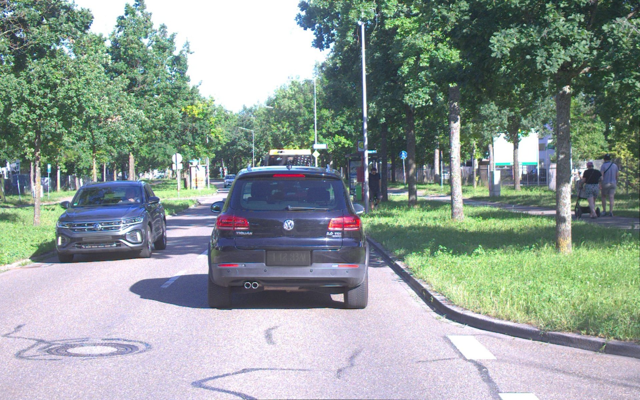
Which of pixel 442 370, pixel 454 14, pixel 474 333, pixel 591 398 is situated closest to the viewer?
pixel 591 398

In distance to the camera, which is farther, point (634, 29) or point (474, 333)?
point (634, 29)

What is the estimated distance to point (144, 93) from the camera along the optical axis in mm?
57712

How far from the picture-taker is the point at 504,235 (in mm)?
25129

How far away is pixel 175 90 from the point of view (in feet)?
195

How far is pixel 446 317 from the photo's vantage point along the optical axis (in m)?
12.8

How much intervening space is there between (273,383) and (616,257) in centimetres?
1019

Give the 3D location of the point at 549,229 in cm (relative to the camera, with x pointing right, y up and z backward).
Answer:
(538, -76, -2660)

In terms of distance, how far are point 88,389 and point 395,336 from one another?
3773 mm

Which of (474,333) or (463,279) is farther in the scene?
(463,279)

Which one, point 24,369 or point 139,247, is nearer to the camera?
point 24,369

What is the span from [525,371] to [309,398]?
2.06 meters

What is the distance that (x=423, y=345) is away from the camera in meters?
10.5

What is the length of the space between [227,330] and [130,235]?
11038mm

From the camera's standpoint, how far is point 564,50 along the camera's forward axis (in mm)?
16326

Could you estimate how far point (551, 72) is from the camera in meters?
18.2

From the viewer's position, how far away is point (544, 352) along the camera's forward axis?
10.2 meters

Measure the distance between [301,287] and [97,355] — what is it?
114 inches

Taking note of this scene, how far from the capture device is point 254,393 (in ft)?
26.7

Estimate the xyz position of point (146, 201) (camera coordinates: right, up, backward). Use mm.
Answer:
(-3522, -122, -23447)

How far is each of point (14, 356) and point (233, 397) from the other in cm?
295

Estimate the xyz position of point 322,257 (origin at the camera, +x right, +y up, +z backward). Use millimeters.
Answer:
(50, -640, -11860)

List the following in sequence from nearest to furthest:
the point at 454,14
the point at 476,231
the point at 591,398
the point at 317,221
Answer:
1. the point at 591,398
2. the point at 317,221
3. the point at 454,14
4. the point at 476,231
